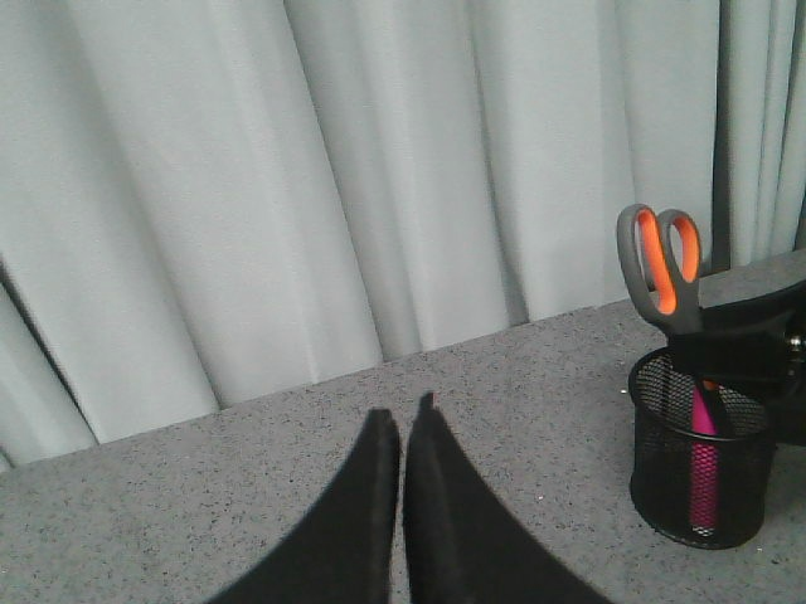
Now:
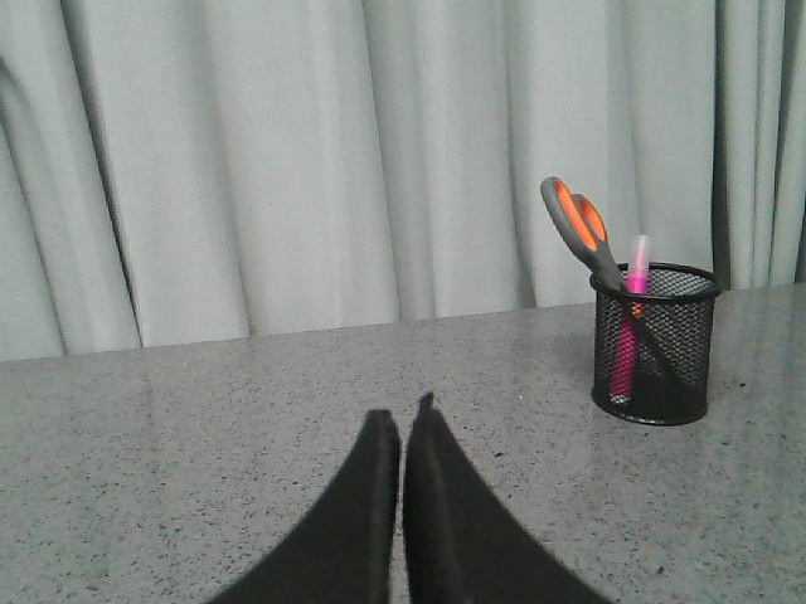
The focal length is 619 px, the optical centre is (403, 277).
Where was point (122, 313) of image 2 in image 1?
[66, 417]
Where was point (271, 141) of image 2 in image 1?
[201, 191]
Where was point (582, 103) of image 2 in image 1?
[571, 100]
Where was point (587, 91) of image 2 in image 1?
[577, 85]
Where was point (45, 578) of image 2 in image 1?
out of view
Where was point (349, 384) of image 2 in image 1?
hidden
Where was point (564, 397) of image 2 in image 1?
[588, 491]
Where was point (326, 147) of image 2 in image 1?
[272, 204]
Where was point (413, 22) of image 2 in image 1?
[356, 24]
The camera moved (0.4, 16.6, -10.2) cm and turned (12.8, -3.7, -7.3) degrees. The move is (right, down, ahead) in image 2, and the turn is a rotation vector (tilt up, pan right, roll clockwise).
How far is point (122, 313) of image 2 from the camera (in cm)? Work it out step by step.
Same point in image 1: (66, 417)
Lens distortion: small
Without the rotation = (66, 417) rotated by (-12.8, 3.7, 7.3) degrees = (70, 520)
Parallax in y = 520 - 313 = 207 px
Pixels from centre = 520 - 277 = 243 px
Depth = (focal length * move down - pixels from centre * move ahead) / parallax = (619 * 16.6 - 243 * (-10.2)) / 207 = (10275.4 - (-2478.6)) / 207 = 12754 / 207 = 61.6 cm
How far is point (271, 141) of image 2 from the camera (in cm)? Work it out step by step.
Same point in image 1: (201, 191)
Lens distortion: small
Without the rotation = (201, 191) rotated by (-12.8, 3.7, 7.3) degrees = (250, 308)
Parallax in y = 308 - 141 = 167 px
Pixels from centre = 308 - 277 = 31 px
Depth = (focal length * move down - pixels from centre * move ahead) / parallax = (619 * 16.6 - 31 * (-10.2)) / 167 = (10275.4 - (-316.2)) / 167 = 10591.6 / 167 = 63.4 cm
